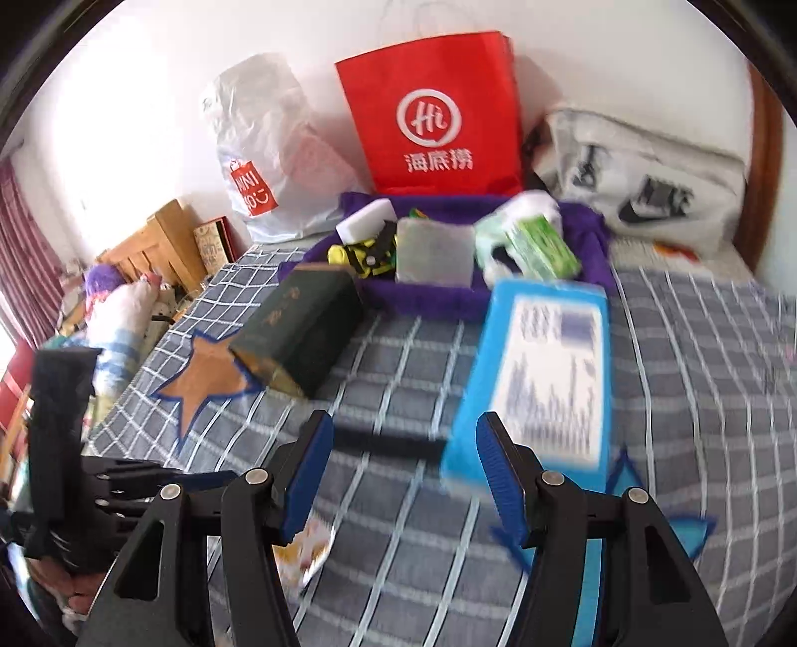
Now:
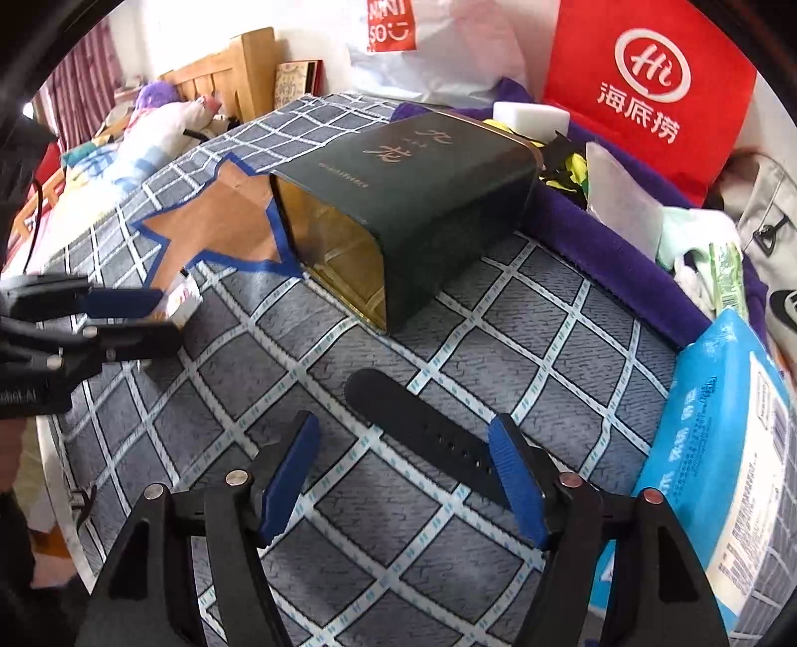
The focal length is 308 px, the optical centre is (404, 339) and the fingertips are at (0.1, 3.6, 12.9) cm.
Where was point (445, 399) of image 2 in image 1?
[344, 417]
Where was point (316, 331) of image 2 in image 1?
[280, 412]
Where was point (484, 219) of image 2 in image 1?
[333, 325]
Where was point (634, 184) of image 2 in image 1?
[444, 226]
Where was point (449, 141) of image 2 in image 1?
[298, 295]
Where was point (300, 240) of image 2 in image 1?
[256, 372]
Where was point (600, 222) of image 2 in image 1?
[404, 283]
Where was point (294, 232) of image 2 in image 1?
[251, 370]
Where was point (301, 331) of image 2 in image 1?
[273, 414]
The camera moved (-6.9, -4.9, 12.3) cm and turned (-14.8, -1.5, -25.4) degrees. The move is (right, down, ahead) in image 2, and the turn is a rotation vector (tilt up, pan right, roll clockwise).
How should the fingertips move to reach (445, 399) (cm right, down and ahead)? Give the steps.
Same point in image 1: (344, 417)
Lens distortion: too large to triangulate
Depth by eye ≈ 12.7 cm
Right of the camera = (x - centre x) · depth / focal length = (445 - 404) · 12.7 / 308 = 1.7 cm
Down from the camera = (y - centre y) · depth / focal length = (399 - 339) · 12.7 / 308 = 2.5 cm
Offset = (right, down, depth) - fingertips = (1.7, 2.5, 12.7) - (0.1, 3.6, 12.9) = (1.6, -1.1, -0.2) cm
If I closed now, would that point be between the fingertips? maybe
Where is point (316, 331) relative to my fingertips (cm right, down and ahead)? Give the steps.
Same point in image 1: (280, 412)
Lens distortion: small
Corrected for the turn = (280, 412) rotated by (14.8, 1.5, 25.4) degrees = (288, 276)
Shift in y = 276 - 331 = -55 px
Pixels from centre = 276 - 339 = -63 px
Depth = (focal length · move down - pixels from centre · move ahead) / shift = (308 · (-4.9) - (-63) · 12.3) / (-55) = (-1509.2 - (-774.9)) / (-55) = -734.3 / (-55) = 13.4 cm
Right of the camera ≈ -4.0 cm
Down from the camera ≈ -0.3 cm
Offset = (right, down, depth) - fingertips = (-4.0, -0.3, 13.4) - (0.1, 3.6, 12.9) = (-4.1, -3.9, 0.5) cm
If I closed now, would that point be between the fingertips? no
